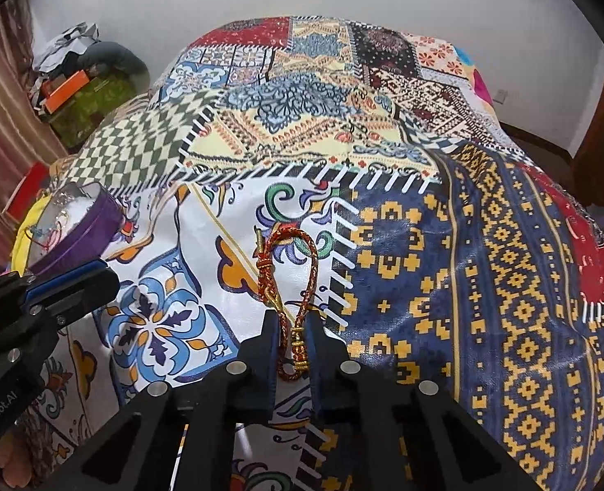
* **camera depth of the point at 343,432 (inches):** 3.7
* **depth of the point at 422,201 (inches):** 5.1
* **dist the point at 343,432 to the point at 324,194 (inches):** 4.9
